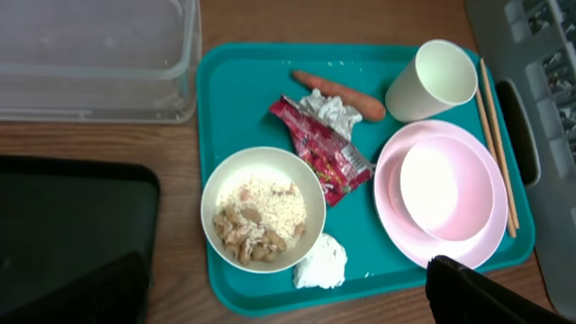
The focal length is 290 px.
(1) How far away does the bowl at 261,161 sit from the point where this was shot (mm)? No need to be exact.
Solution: 305
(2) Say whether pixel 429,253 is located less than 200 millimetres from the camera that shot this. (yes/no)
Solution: no
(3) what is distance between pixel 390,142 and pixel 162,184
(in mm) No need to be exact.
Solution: 264
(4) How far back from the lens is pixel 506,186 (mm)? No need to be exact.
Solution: 390
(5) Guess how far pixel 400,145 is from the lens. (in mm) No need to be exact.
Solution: 362
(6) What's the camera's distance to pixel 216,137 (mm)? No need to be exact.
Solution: 332
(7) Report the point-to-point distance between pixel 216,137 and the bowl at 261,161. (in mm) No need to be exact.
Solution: 66
